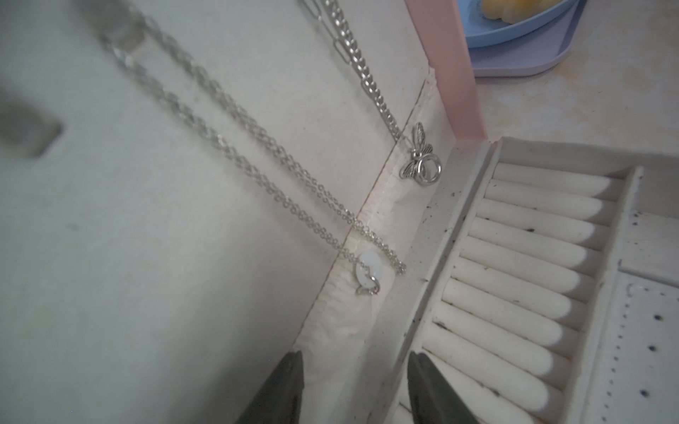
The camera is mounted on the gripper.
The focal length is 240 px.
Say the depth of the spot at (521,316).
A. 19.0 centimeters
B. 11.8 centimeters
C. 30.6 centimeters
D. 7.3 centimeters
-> B
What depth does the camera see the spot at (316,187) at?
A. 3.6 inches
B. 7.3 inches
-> A
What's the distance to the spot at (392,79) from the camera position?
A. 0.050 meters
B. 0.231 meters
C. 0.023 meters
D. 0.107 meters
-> D
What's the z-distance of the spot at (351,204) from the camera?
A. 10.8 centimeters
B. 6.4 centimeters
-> A
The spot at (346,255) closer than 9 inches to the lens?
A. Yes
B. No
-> A
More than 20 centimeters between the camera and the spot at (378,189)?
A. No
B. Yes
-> A
